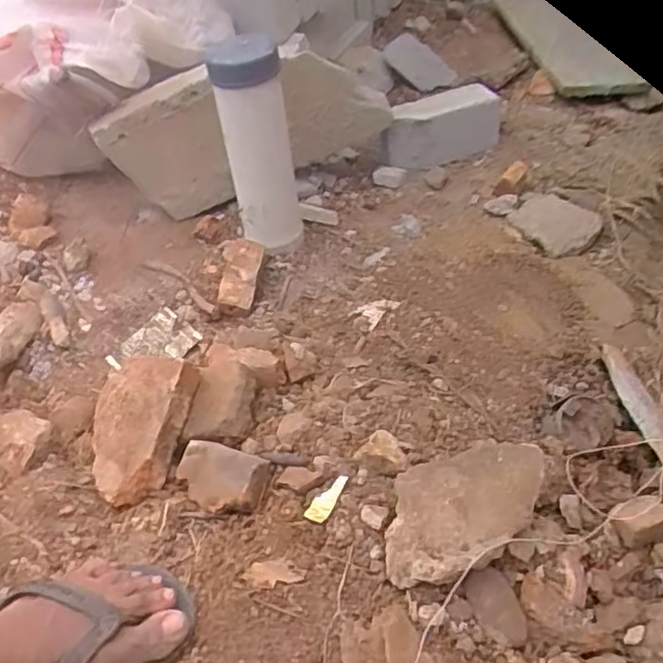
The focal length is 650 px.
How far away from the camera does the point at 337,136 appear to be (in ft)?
3.363

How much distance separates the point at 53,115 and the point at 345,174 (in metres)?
0.459

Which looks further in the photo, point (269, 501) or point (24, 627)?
point (269, 501)

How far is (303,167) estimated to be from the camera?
104.6cm

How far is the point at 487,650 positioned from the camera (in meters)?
0.530

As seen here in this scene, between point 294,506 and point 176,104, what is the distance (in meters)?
0.618

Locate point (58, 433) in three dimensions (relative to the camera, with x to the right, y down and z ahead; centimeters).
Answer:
(-30.7, 11.5, 72.9)

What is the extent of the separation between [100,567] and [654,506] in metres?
0.499

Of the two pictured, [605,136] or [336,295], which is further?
[605,136]

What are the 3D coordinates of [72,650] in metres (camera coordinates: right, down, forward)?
(-0.199, 0.245, 0.497)

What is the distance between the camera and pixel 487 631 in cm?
53.7

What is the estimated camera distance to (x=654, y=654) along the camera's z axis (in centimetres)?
53.2

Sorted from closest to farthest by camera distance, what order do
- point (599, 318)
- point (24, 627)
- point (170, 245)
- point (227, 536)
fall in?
point (24, 627) < point (227, 536) < point (599, 318) < point (170, 245)

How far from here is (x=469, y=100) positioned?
1029 millimetres

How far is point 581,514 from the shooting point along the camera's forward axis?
2.039 feet

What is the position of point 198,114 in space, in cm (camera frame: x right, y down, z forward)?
(-18.9, -30.9, 92.1)

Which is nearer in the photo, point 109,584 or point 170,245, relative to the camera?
point 109,584

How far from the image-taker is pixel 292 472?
636 millimetres

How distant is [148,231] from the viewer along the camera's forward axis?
42.69 inches

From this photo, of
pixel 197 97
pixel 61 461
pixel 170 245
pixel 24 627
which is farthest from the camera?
pixel 170 245

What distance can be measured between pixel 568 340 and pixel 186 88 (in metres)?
0.626

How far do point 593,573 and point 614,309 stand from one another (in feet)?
1.176

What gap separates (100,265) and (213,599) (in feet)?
2.043
